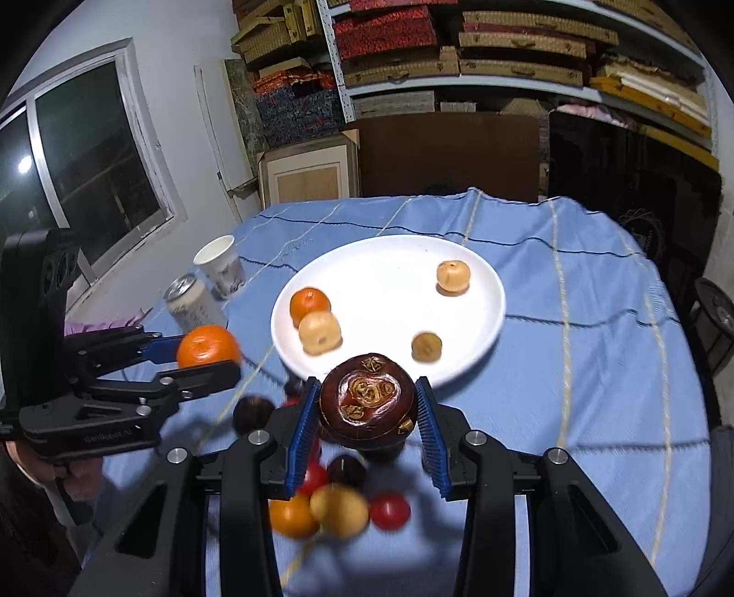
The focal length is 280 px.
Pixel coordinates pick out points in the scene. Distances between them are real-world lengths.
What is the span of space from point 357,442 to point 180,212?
5.061 feet

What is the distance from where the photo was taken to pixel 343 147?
1.181m

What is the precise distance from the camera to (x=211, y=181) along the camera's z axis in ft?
4.059

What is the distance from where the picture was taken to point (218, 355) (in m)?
0.153

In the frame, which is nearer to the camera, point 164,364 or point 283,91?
point 164,364

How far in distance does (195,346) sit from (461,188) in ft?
4.100

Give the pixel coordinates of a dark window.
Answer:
[91,151]

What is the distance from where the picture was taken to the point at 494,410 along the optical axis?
0.217 m

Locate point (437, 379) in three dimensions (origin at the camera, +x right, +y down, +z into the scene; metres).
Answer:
(0.054, 0.052, 0.212)

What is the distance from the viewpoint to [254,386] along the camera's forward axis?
0.282 metres

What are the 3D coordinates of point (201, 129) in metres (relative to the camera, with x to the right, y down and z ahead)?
(-0.880, -0.962, 1.056)

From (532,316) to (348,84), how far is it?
4.336ft

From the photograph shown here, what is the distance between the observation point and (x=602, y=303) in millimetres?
264

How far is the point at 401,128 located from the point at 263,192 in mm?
872

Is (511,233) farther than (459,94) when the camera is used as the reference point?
No

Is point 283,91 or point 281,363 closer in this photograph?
point 281,363

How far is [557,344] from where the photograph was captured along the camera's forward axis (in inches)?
9.74

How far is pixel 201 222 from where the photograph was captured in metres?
1.268
